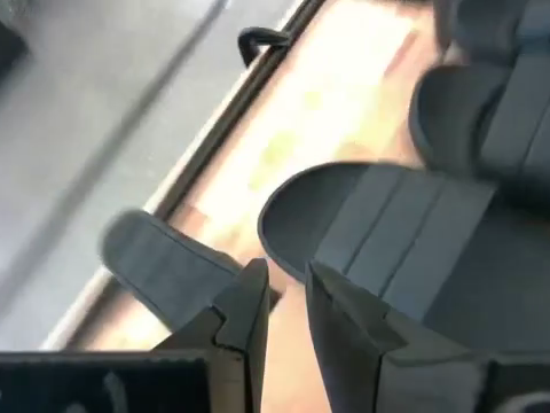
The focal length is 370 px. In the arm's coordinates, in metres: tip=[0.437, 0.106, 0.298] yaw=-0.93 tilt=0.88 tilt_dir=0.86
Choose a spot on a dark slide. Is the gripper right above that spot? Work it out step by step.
Dark slide: pixel (513, 126)
Where the gripper would land: (342, 370)
Error right in the image ≈ 0.118 m
Error up in the image ≈ 0.104 m
Image right, in the arm's axes = (cos(yaw), sin(yaw)) = (cos(-0.93), sin(-0.93)) = (0.598, -0.802)
Image up, in the arm's axes = (-sin(yaw), cos(yaw)) = (0.802, 0.598)
Move = error right * image right + error up * image up = 0.118 * (0.598, -0.802) + 0.104 * (0.802, 0.598) = (0.154, -0.032) m
Target = tip + move = (0.437, 0.106) + (0.154, -0.032) = (0.591, 0.074) m
Distance to move = sqrt(0.154^2 + (-0.032)^2) = 0.157 m
Lined up (within 0.02 m)? 0.157 >= 0.02, so no
